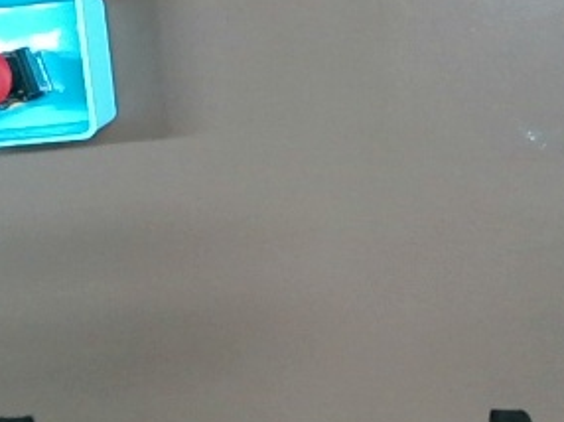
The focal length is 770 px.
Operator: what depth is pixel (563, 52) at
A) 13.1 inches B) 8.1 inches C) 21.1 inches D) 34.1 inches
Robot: C) 21.1 inches
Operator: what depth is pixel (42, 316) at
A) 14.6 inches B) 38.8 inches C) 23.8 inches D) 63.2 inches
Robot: C) 23.8 inches
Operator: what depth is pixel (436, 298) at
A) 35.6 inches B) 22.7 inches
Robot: B) 22.7 inches
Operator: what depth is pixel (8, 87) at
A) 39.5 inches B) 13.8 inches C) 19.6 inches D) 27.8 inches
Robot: C) 19.6 inches
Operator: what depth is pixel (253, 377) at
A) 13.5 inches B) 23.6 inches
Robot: B) 23.6 inches
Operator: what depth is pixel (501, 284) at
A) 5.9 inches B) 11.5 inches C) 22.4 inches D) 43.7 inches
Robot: C) 22.4 inches
